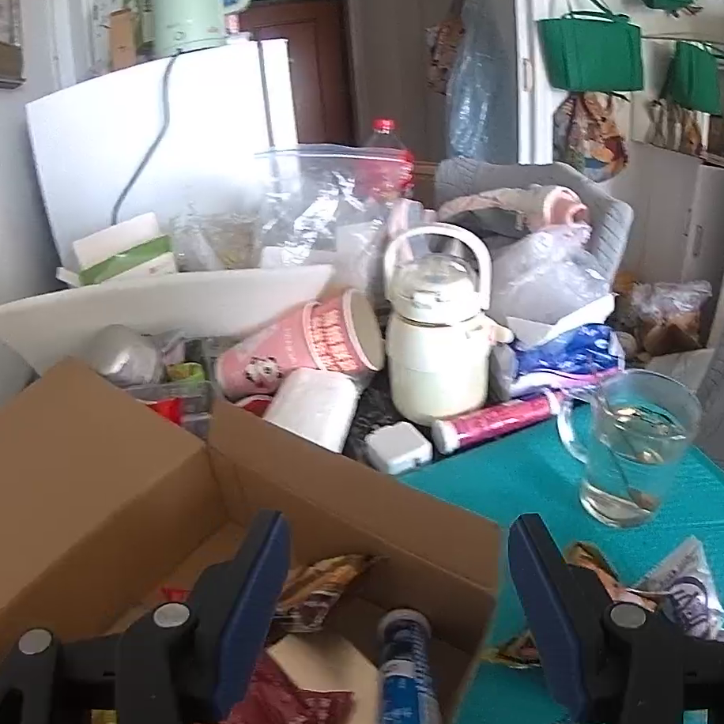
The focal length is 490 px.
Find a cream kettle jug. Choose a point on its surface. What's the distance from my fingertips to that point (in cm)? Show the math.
Where the fingertips would meet: at (393, 523), depth ≈ 13.1 cm
Cream kettle jug: at (436, 345), depth ≈ 43.1 cm
Ahead = object depth − fingertip depth = 43.1 − 13.1 = 30.0 cm
Right of the fingertips ≈ 3.8 cm
Down from the fingertips ≈ -8.1 cm
Total distance = √(ahead² + right² + down²) = √(30.0² + 3.8² + (-8.1)²) = 31.3 cm
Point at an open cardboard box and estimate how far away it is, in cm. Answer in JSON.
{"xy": [96, 494], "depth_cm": 28.9}
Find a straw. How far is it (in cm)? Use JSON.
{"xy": [624, 474], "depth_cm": 33.2}
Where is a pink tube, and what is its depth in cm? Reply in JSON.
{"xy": [496, 422], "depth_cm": 45.9}
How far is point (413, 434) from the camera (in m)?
0.450
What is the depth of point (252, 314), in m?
0.505
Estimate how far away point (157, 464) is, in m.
0.316
